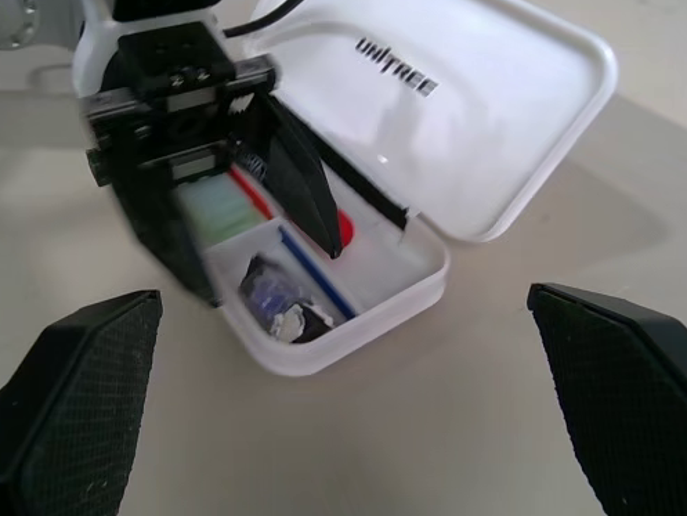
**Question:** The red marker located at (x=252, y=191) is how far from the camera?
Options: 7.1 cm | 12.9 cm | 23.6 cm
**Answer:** 23.6 cm

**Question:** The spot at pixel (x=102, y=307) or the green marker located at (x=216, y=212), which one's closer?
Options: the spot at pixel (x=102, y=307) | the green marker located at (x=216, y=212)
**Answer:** the spot at pixel (x=102, y=307)

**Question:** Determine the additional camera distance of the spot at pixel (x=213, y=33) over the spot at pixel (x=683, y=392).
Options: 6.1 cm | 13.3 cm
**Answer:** 13.3 cm

